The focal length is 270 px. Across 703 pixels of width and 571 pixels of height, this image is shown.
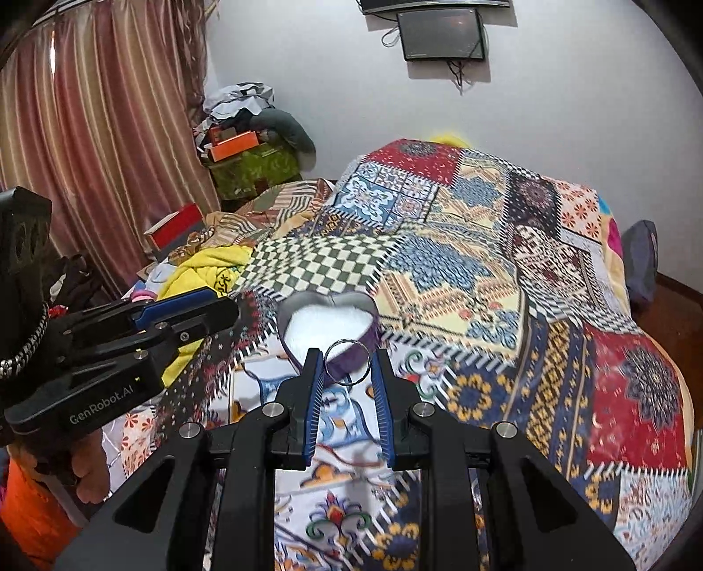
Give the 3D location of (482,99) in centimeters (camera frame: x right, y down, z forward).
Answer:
(63.9, -89.8, 98.1)

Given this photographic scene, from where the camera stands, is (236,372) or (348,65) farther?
(348,65)

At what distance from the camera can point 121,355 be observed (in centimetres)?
8.1

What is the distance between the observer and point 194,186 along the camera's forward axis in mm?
1562

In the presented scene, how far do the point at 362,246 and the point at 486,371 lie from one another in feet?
0.721

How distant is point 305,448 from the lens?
0.067 meters

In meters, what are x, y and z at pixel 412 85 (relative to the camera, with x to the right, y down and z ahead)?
(0.322, -1.024, 1.096)

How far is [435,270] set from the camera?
0.995 ft

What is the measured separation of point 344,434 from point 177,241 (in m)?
1.159

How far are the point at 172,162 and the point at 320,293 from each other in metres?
1.805

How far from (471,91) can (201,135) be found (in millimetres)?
1698

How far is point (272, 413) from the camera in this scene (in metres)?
0.074

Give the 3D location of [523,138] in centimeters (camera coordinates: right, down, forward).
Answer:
(84.5, -72.1, 100.0)

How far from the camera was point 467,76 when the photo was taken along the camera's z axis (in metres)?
0.933

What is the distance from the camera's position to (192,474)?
0.157ft

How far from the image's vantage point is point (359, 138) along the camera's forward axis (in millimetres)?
1458

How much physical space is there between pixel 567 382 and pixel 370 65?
1.569 m

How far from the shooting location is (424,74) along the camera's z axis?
1029mm

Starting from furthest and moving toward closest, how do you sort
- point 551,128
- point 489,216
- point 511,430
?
point 551,128 > point 489,216 > point 511,430

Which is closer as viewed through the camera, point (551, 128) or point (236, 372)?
point (236, 372)

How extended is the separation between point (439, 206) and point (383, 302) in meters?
0.380

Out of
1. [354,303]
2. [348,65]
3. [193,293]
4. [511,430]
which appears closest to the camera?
[511,430]

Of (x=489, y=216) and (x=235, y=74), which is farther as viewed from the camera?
(x=235, y=74)
